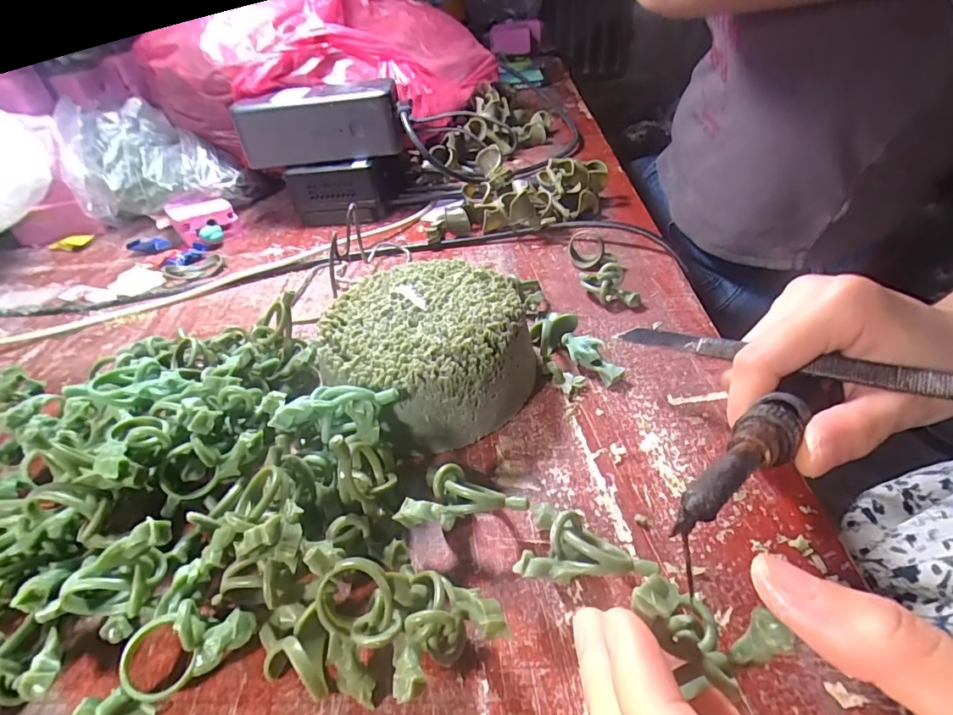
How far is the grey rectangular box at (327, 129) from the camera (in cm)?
40.2
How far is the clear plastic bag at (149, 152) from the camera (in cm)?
45.1
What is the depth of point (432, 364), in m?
0.224
